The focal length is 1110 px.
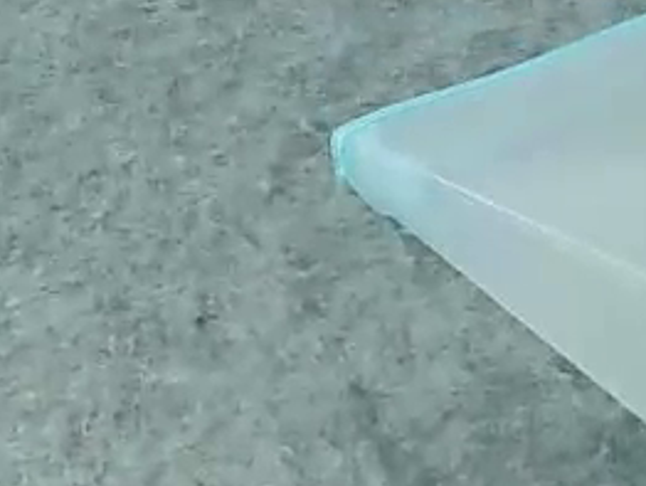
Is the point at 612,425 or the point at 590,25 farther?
the point at 590,25

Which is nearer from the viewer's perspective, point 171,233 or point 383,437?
point 383,437

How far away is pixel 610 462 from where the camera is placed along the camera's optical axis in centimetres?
24.8

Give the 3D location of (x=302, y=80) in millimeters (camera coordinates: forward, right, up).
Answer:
(346, -6, 48)

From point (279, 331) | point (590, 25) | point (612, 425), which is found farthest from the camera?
point (590, 25)

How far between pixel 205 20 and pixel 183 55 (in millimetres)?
15

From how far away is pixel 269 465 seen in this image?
0.893 ft

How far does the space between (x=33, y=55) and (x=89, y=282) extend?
0.304 ft

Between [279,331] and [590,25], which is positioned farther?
[590,25]

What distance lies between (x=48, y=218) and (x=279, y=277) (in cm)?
7.4

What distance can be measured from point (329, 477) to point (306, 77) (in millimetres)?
132

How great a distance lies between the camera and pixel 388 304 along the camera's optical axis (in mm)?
292

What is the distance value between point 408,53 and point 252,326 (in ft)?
0.335

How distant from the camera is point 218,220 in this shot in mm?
321

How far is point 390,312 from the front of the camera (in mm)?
290

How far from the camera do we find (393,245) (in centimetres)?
30.3

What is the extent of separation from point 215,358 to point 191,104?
9.0 centimetres

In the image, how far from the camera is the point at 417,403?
27.1 centimetres

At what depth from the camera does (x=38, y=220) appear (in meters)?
0.335

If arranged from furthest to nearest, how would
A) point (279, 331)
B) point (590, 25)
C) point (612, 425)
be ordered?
point (590, 25) → point (279, 331) → point (612, 425)

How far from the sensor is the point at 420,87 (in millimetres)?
336

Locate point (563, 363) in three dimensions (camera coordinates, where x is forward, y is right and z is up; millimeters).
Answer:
(266, 58, -29)

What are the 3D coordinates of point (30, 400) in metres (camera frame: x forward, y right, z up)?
(0.299, -0.075, -0.041)
